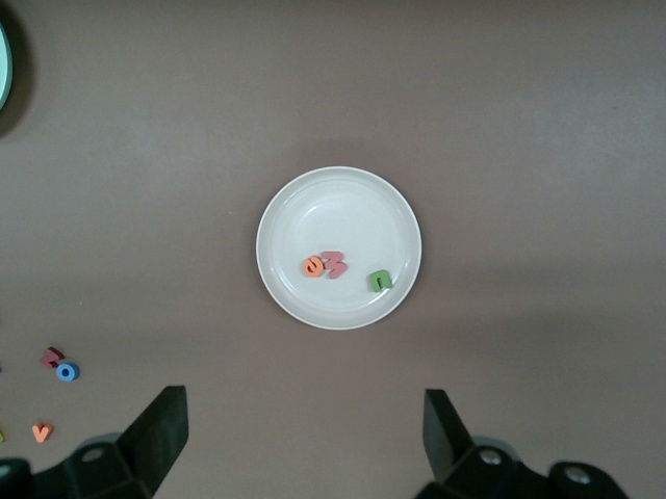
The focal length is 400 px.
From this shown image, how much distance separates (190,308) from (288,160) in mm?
230

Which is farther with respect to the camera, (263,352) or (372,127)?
(263,352)

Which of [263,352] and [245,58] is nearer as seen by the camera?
[245,58]

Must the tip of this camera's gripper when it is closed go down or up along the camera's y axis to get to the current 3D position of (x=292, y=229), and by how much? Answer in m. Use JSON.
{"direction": "up", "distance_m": 0.087}

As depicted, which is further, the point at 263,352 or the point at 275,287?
the point at 263,352

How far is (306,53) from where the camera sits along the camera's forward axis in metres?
0.475

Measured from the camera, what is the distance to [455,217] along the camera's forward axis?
0.494 m

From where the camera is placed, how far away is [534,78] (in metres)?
0.467

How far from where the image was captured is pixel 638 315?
499 mm

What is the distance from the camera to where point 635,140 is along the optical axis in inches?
18.57

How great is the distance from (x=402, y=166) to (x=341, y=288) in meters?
0.167

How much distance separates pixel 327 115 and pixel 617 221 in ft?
1.231

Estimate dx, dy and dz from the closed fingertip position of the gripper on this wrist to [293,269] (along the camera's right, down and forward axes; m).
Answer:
(-0.041, -0.036, 0.341)

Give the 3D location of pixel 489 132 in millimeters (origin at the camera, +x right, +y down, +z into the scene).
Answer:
(184, -142, 478)

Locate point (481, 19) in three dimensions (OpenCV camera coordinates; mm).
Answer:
(168, -268, 461)

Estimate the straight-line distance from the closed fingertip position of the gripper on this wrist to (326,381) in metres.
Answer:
0.384

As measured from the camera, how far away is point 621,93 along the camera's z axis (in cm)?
46.5

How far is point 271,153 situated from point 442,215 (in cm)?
22.4

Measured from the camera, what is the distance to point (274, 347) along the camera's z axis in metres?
0.529

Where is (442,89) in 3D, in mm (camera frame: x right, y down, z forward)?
(127, -191, 473)

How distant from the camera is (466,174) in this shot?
0.486 metres

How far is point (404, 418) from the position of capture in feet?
1.750

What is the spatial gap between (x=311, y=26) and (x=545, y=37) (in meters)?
0.272

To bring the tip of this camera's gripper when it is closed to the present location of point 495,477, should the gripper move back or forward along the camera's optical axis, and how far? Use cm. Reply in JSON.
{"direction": "back", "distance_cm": 6.7}

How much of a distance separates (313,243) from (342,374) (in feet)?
0.584
